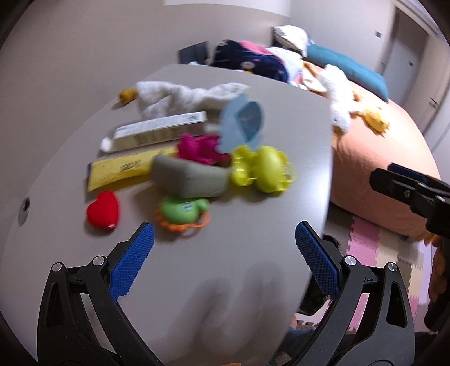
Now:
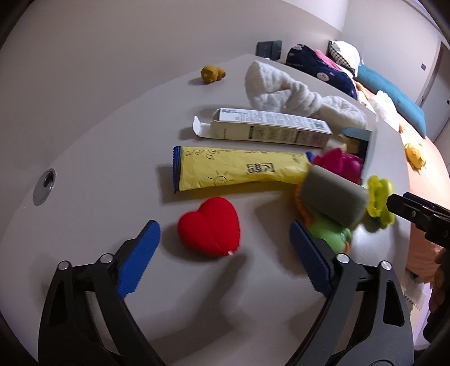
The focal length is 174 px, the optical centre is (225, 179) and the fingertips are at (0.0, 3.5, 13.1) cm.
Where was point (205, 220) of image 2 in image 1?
[97, 207]
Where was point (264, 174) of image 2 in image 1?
[131, 170]
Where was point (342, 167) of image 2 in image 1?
[197, 149]
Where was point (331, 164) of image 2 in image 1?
[182, 149]
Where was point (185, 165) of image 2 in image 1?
[91, 175]
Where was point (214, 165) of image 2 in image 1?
[104, 171]
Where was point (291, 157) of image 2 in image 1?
[158, 152]
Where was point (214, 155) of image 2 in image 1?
[105, 164]
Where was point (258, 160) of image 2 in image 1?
[129, 161]
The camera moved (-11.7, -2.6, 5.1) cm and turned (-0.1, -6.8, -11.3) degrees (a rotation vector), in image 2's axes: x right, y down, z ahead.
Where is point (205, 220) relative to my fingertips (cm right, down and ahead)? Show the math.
Match in image 1: (97, 207)
Lens distortion: too large to triangulate
Depth by eye ≈ 12.3 cm
Right of the camera = (x - centre x) · depth / focal length = (205 - 225) · 12.3 / 174 = -1.4 cm
Down from the camera = (y - centre y) · depth / focal length = (220 - 179) · 12.3 / 174 = 2.9 cm
Offset = (right, down, depth) - fingertips = (-1.4, 2.9, 12.3) - (0.0, 3.5, 13.1) = (-1.4, -0.6, -0.8) cm
Between the fingers? yes
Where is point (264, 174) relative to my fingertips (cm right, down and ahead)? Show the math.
Match in image 1: (131, 170)
Lens distortion: too large to triangulate
Depth by eye ≈ 14.6 cm
Right of the camera = (x - centre x) · depth / focal length = (264 - 225) · 14.6 / 174 = 3.3 cm
Down from the camera = (y - centre y) · depth / focal length = (174 - 179) · 14.6 / 174 = -0.4 cm
Offset = (right, down, depth) - fingertips = (3.3, -0.4, 14.6) - (0.0, 3.5, 13.1) = (3.3, -3.9, 1.5) cm
Between the fingers? no
